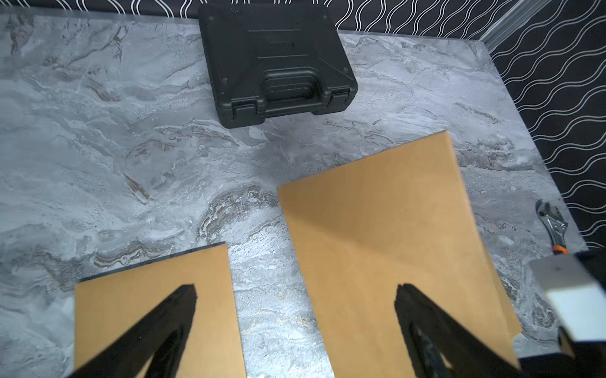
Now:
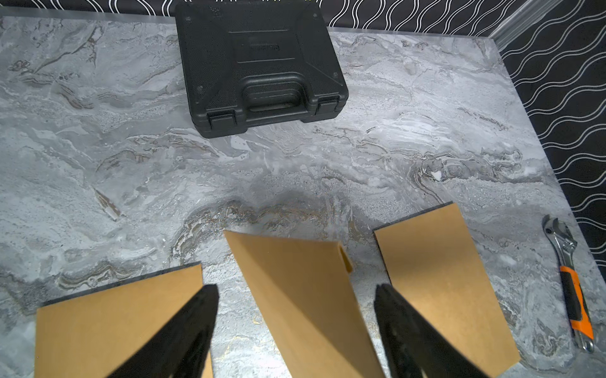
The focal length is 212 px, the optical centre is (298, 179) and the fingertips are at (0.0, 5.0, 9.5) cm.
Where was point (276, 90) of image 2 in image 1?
[292, 83]
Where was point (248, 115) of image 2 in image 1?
[268, 106]
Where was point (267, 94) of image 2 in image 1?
[284, 87]
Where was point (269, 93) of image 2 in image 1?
[285, 86]
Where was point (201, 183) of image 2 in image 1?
[223, 170]
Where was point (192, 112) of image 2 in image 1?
[217, 102]
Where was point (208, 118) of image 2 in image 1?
[232, 108]
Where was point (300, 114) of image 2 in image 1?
[314, 106]
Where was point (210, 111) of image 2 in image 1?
[235, 101]
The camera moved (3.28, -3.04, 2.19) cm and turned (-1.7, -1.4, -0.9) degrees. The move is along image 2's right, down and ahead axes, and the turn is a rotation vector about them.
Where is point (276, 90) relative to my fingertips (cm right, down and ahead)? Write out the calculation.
Match in image 1: (292, 83)
Lens distortion: small
With the camera's turn undone = (292, 83) rotated by (1.7, 1.4, 0.9) degrees = (299, 75)
Parallax in x = 299 - 276 = 23 px
Pixels from centre = 299 - 298 = 1 px
Depth = (focal length * move right - pixels from centre * move ahead) / parallax = (212 * 3.28 - 1 * 2.19) / 23 = (695.36 - 2.19) / 23 = 693.17 / 23 = 30.1 cm
Right of the camera ~ -3.1 cm
Down from the camera ~ -11.8 cm
From the fingertips = (right, down, depth) - fingertips = (-3.1, -11.8, 30.1) - (0.0, 5.0, 9.5) = (-3.1, -16.8, 20.6) cm
Would the fingertips close on that exact spot? no
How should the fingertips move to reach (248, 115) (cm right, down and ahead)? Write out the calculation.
Match in image 1: (268, 106)
Lens distortion: small
With the camera's turn undone = (268, 106) rotated by (1.7, 1.4, 0.9) degrees = (274, 99)
Parallax in x = 274 - 248 = 26 px
Pixels from centre = 274 - 298 = -24 px
Depth = (focal length * move right - pixels from centre * move ahead) / parallax = (212 * 3.28 - (-24) * 2.19) / 26 = (695.36 - (-52.56)) / 26 = 747.92 / 26 = 28.8 cm
Right of the camera ~ -6.8 cm
Down from the camera ~ -8.1 cm
From the fingertips = (right, down, depth) - fingertips = (-6.8, -8.1, 28.8) - (0.0, 5.0, 9.5) = (-6.8, -13.1, 19.3) cm
Would the fingertips close on that exact spot? no
